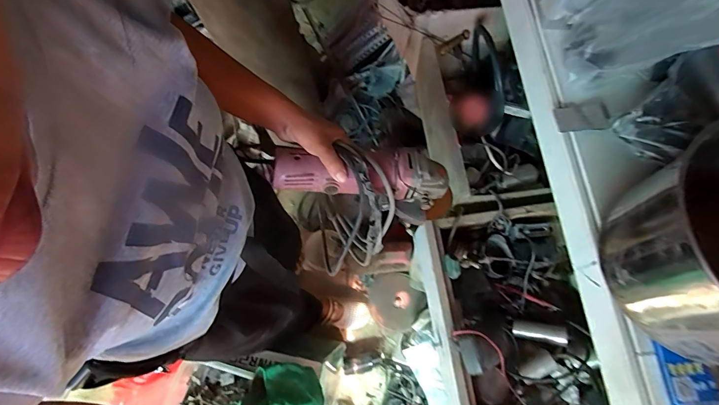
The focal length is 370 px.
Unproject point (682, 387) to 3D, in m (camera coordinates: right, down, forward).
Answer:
(0.296, 0.170, 0.338)

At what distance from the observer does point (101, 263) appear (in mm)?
233

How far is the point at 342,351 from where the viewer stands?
4.010 ft

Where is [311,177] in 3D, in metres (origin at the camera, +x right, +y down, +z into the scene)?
(-0.066, -0.035, 0.502)

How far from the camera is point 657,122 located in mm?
369

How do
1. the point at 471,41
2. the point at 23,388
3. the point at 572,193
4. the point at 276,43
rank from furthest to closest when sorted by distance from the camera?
the point at 276,43
the point at 471,41
the point at 572,193
the point at 23,388

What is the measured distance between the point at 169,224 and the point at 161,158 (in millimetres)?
50

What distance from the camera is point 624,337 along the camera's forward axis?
1.175 ft

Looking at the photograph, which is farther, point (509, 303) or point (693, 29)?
point (509, 303)

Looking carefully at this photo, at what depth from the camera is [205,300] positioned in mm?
426

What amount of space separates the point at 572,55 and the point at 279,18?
2.264 feet

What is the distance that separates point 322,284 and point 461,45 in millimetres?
908

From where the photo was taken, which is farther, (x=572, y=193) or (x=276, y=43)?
(x=276, y=43)

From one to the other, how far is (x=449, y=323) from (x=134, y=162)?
1.815ft

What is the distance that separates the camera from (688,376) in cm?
34.2

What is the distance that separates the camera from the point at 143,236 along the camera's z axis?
0.831ft

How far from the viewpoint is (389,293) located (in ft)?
4.256

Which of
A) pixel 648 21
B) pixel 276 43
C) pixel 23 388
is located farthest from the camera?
pixel 276 43

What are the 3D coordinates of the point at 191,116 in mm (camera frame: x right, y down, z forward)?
(-129, -66, 283)

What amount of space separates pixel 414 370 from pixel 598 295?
2.745 ft

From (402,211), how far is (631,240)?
0.980ft

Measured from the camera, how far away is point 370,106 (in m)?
1.485

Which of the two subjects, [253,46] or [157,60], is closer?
[157,60]
